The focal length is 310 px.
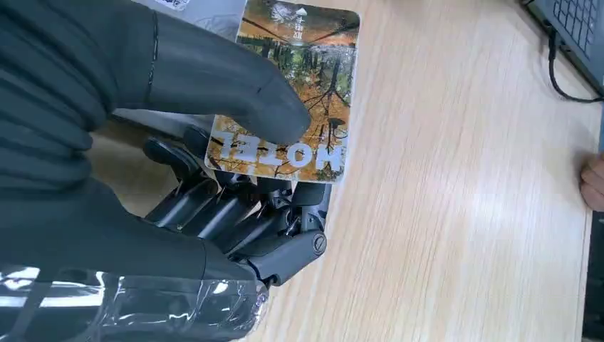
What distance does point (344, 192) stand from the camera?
0.733 ft

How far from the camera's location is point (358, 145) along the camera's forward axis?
233mm

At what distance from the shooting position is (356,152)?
9.12 inches

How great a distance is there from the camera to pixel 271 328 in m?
0.189
